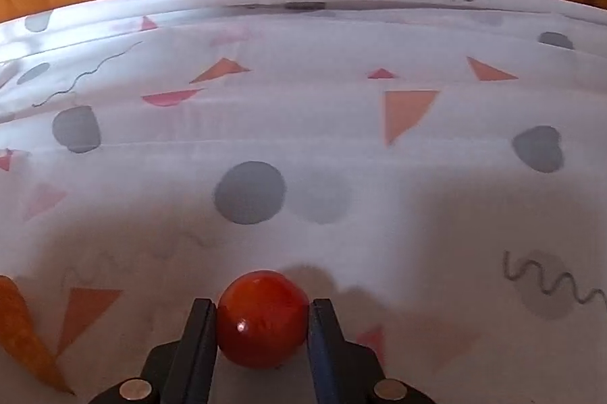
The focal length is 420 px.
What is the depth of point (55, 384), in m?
0.124
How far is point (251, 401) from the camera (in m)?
0.120
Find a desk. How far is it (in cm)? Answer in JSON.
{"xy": [473, 148], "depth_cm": 17.1}
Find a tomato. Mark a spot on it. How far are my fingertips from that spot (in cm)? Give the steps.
Where the fingertips would meet: at (264, 313), depth ≈ 12.9 cm
Tomato: at (264, 326), depth ≈ 11.0 cm
Ahead = object depth - fingertip depth = 11.0 - 12.9 = -1.9 cm
Right of the fingertips ≈ 0.0 cm
Down from the fingertips ≈ -0.2 cm
Distance = sqrt(ahead^2 + right^2 + down^2) = sqrt((-1.9)^2 + 0.0^2 + (-0.2)^2) = 1.9 cm
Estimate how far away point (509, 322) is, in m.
0.123
